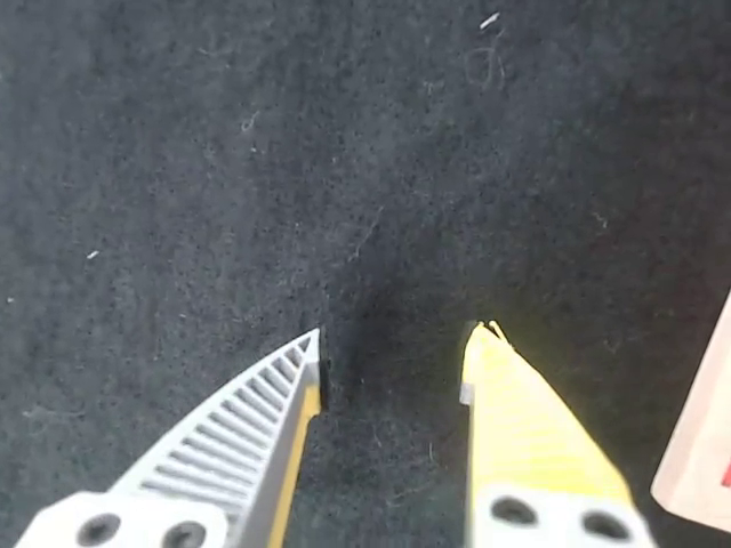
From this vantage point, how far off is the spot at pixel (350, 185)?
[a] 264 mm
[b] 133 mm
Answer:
[b] 133 mm
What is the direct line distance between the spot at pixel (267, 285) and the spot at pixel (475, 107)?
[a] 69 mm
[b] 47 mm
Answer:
[a] 69 mm
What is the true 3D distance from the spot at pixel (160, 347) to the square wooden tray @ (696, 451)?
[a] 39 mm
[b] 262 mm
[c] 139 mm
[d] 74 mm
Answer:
[c] 139 mm
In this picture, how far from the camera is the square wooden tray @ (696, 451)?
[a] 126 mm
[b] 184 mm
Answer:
[a] 126 mm
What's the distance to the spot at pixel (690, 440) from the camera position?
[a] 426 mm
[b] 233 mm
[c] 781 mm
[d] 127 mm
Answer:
[d] 127 mm
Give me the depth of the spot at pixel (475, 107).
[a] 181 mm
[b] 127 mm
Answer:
[b] 127 mm
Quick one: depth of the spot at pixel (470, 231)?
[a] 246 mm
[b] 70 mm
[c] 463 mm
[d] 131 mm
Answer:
[d] 131 mm
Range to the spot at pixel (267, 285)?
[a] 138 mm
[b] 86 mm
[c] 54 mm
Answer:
[a] 138 mm
